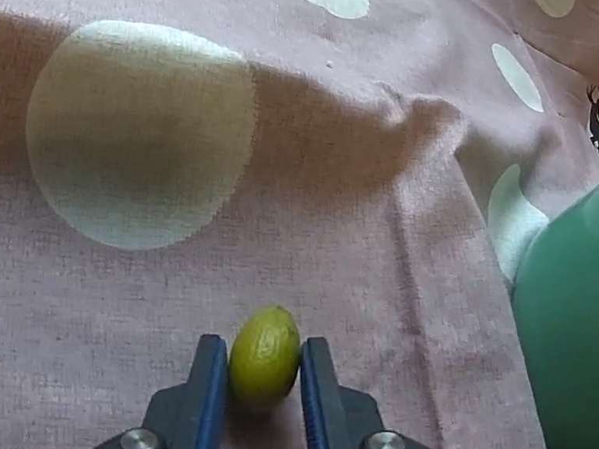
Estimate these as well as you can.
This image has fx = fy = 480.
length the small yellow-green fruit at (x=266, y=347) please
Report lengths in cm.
2.7
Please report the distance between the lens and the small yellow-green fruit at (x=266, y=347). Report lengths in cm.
11.2
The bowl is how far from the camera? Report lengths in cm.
14.3
